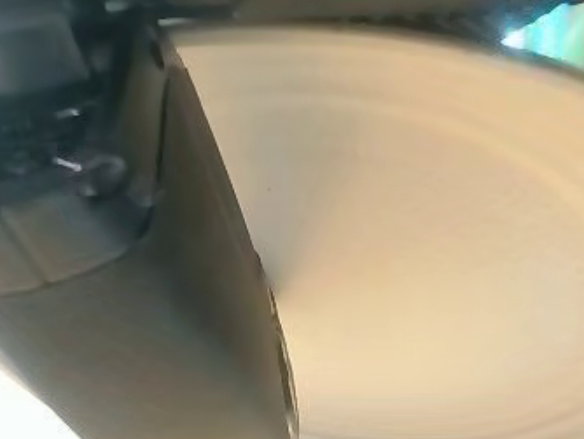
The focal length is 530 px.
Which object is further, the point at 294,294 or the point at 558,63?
the point at 294,294

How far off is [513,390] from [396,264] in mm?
66

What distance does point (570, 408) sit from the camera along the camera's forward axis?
160 mm

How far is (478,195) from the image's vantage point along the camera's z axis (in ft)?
0.375

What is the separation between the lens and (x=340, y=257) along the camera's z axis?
0.133 m

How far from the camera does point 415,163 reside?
0.114m

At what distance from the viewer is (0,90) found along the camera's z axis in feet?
0.146

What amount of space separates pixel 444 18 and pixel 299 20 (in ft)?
0.054

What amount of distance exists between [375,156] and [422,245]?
30 mm

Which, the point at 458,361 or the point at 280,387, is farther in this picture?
the point at 458,361

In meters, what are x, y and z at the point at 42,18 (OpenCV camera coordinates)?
(-0.022, -0.017, 0.048)

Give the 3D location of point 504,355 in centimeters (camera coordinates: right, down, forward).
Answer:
(6.4, 4.1, 15.7)

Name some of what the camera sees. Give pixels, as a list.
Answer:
- round cream ceramic plate [509, 305]

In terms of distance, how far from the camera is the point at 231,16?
0.206 feet

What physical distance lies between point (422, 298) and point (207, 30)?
0.101m

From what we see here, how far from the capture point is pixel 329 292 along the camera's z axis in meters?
0.137

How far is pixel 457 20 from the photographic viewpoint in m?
0.062

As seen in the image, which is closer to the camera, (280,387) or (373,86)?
(280,387)
